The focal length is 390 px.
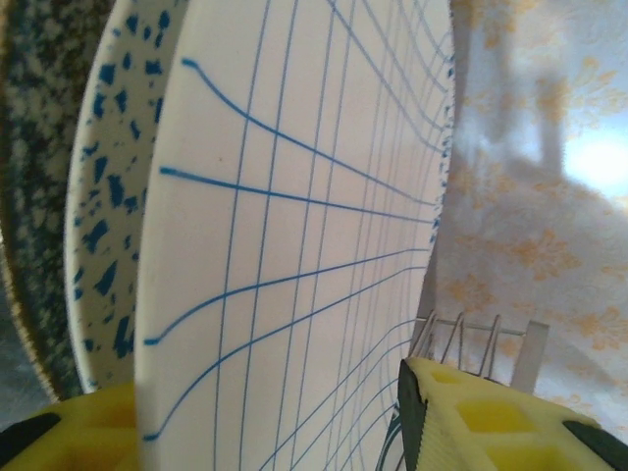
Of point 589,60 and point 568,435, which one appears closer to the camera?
point 568,435

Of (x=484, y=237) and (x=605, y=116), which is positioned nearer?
(x=605, y=116)

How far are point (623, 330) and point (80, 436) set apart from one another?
0.441 metres

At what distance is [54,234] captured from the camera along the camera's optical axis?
7.9 centimetres

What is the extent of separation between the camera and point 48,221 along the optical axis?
0.077 metres

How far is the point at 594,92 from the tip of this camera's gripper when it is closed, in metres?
0.289

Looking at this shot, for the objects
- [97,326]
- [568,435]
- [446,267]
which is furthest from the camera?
[446,267]

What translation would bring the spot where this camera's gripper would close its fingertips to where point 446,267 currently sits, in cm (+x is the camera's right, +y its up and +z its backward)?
(14.9, 0.1, -32.8)

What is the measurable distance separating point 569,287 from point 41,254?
41.0cm

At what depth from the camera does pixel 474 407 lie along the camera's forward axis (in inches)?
2.77

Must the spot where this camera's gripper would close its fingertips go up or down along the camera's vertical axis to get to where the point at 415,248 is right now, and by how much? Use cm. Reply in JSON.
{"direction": "up", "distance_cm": 2.7}

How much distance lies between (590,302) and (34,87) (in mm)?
430

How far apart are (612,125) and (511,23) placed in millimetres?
100

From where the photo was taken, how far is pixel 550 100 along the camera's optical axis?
0.278 m

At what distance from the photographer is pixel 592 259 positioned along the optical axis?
33.0 centimetres

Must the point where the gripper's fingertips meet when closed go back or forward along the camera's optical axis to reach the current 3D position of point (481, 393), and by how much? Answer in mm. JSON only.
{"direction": "back", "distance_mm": 22}

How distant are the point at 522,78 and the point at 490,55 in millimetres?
29

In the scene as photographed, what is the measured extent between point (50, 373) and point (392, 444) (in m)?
0.261

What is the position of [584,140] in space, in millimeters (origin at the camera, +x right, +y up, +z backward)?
(202, 70, -281)

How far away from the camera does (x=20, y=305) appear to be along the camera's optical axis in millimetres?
73

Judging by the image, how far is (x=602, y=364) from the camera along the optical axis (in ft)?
1.266

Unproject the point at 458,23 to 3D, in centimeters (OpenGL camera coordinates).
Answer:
(10.9, 15.6, -28.0)

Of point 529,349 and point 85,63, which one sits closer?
point 85,63

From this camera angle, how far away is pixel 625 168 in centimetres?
27.8

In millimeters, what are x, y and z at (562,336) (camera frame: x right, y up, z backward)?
(260, -102, -393)

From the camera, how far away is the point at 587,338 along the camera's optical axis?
1.241 ft

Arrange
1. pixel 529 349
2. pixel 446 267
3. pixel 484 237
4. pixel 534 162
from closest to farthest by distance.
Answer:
pixel 529 349 < pixel 534 162 < pixel 484 237 < pixel 446 267
